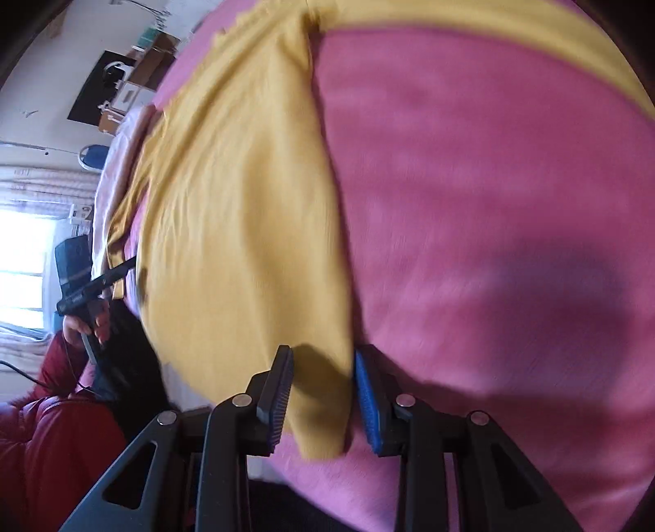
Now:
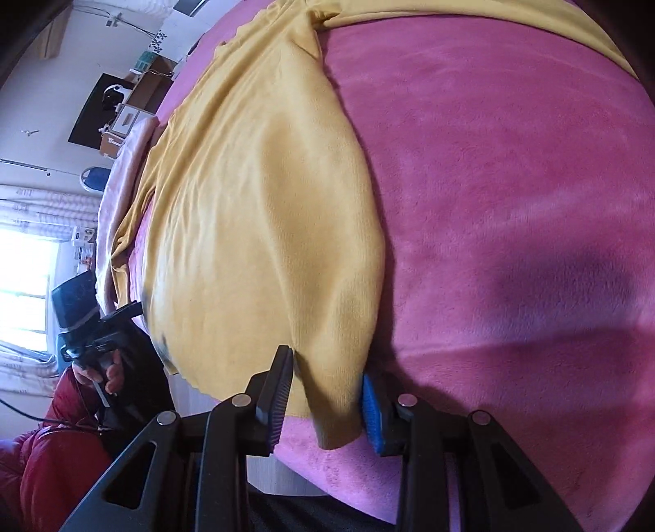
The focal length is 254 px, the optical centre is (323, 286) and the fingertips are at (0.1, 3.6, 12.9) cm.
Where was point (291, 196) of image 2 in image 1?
[268, 227]
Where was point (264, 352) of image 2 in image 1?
[238, 363]
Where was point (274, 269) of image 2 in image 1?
[252, 296]
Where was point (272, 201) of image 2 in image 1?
[252, 229]
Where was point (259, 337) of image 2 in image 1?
[237, 353]
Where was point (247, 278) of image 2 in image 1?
[229, 299]
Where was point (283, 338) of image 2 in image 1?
[257, 358]
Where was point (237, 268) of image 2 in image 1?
[221, 287]
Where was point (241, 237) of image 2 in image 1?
[224, 259]
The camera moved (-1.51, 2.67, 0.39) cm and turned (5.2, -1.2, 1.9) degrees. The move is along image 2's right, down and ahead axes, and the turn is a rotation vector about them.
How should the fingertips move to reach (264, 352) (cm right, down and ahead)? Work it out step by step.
Match in image 1: (238, 363)
Lens distortion: too large to triangulate
Depth ≈ 14.4 cm
Right of the camera ≈ -3.5 cm
Down from the camera ≈ 3.9 cm
Offset = (right, down, depth) − fingertips = (-3.5, 3.9, 14.4) − (0.1, 3.6, 12.9) = (-3.6, 0.3, 1.5) cm
Is that point where the fingertips would close? maybe
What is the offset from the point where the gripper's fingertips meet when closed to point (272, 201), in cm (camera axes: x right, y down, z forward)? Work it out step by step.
Match in image 1: (252, 229)
Lens distortion: small
Corrected for the turn = (252, 229) rotated by (-5.2, 1.2, -1.9) degrees = (257, 255)
Parallax in y = 255 − 201 = 54 px
Pixels from centre = 255 − 286 = -31 px
Depth = (focal length × move down − pixels from centre × move ahead) ÷ parallax = (254 × 2.67 − (-31) × 0.39) ÷ 54 = (678.18 − (-12.09)) ÷ 54 = 690.27 ÷ 54 = 12.8 cm
Right of the camera ≈ -2.7 cm
Down from the camera ≈ -4.5 cm
Offset = (right, down, depth) − fingertips = (-2.7, -4.5, 12.8) − (0.1, 3.6, 12.9) = (-2.8, -8.1, -0.1) cm
Is that point where the fingertips would close? no
